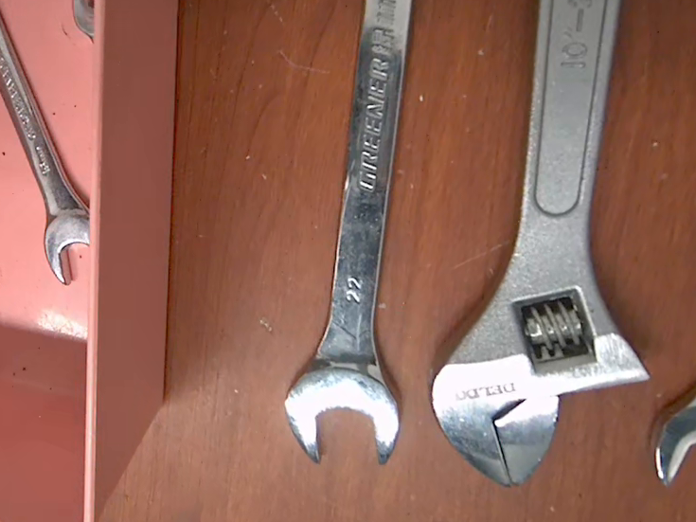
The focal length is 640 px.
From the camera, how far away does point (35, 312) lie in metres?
0.275

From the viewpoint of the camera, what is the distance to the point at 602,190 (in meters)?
0.244

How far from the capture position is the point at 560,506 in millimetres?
266

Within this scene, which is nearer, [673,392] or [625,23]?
[625,23]

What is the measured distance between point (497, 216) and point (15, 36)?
21.1 cm

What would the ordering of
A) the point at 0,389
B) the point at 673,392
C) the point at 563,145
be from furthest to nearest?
1. the point at 0,389
2. the point at 673,392
3. the point at 563,145

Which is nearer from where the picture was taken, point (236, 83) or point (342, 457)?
point (236, 83)

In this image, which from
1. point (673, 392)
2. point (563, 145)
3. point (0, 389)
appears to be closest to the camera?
point (563, 145)

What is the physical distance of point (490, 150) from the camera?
24.5cm

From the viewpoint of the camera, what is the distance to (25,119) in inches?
10.04

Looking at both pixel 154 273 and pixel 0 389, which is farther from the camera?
pixel 0 389

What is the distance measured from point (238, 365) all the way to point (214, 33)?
0.129 metres

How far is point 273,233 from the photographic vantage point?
0.258m

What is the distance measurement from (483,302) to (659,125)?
0.076 metres

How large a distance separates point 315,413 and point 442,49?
13.9 centimetres

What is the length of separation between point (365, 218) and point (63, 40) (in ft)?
0.479

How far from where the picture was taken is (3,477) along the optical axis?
0.223 m

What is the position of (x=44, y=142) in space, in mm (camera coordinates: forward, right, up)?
(257, -134, 49)

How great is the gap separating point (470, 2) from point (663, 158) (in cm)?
7.8

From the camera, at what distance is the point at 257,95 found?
0.816 ft

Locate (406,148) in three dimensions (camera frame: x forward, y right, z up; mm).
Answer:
(247, 19, 39)

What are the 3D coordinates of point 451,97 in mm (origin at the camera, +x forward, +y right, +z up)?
(242, 33, 55)

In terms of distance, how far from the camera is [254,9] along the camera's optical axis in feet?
0.797
